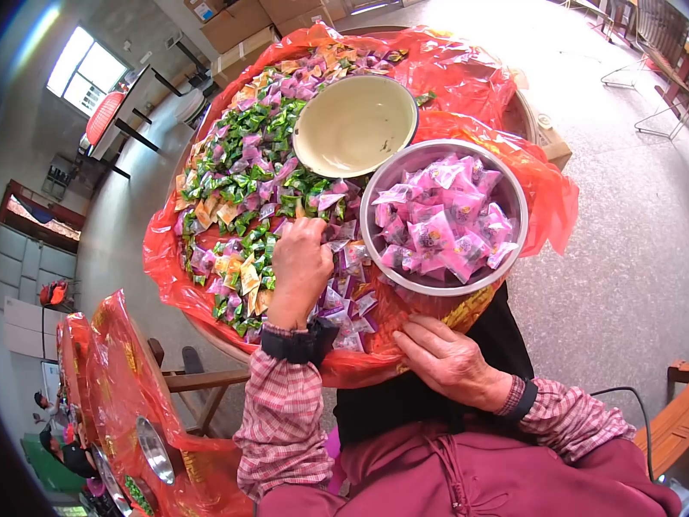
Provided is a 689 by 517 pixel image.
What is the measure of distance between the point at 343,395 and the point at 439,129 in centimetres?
54.1

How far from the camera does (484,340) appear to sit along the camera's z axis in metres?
0.363

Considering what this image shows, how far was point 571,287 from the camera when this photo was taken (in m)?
0.731

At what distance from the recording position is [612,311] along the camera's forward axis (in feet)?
2.044

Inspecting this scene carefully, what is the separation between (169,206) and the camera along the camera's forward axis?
22.53 inches

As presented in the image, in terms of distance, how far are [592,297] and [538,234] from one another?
758mm

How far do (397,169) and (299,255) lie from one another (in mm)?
189

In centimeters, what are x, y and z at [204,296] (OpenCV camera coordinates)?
(-28.6, 7.5, 47.9)

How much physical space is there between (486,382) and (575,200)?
30.4cm

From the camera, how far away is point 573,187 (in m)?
0.281

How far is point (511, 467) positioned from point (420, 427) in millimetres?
154

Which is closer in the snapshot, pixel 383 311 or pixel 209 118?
pixel 383 311

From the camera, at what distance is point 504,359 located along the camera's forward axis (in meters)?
0.342

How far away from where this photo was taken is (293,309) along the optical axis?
27.6 cm

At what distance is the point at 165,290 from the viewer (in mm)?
474

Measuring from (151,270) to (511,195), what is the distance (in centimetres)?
70.1

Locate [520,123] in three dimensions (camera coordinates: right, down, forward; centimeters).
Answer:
(30.9, -24.8, 35.1)

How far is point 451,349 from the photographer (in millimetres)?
265

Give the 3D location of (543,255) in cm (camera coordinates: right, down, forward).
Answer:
(75.0, -1.2, 79.4)
